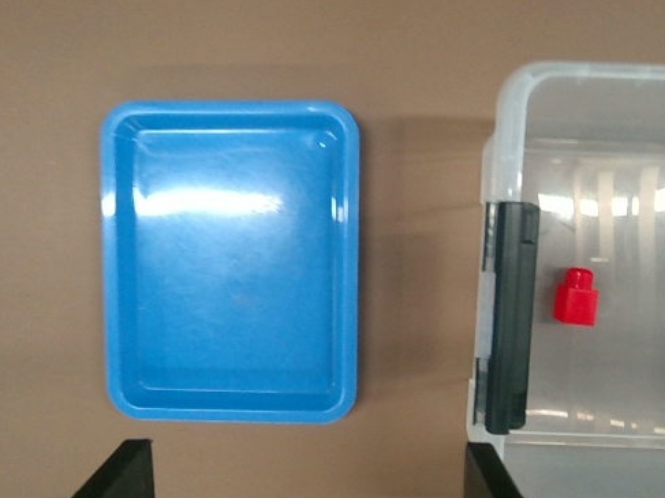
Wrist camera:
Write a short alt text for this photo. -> An empty blue tray on a brown surface beside a clear bin holding a small red block.
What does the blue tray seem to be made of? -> It seems to be made of shiny plastic.
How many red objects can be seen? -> One
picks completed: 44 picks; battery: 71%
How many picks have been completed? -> 44 picks
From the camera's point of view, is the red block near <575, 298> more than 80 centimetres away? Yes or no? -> No
